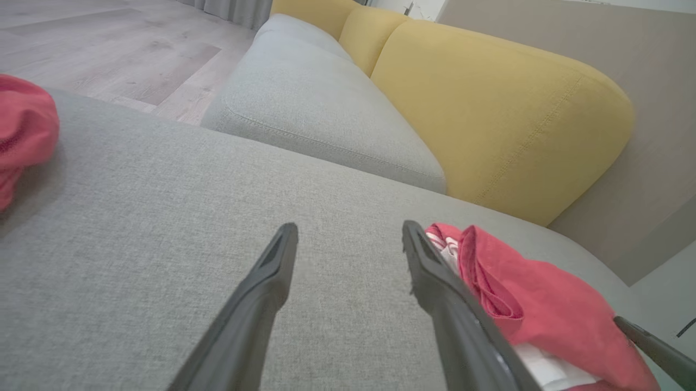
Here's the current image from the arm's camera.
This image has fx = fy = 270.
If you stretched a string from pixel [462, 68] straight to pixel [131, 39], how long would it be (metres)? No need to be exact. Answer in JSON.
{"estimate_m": 1.72}
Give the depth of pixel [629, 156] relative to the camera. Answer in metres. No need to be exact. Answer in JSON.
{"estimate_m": 0.62}
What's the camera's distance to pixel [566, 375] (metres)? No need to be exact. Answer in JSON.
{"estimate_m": 0.20}
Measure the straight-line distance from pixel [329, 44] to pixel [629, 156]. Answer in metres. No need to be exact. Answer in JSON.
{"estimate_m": 1.59}
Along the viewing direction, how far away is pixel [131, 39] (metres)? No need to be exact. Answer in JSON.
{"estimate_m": 1.39}
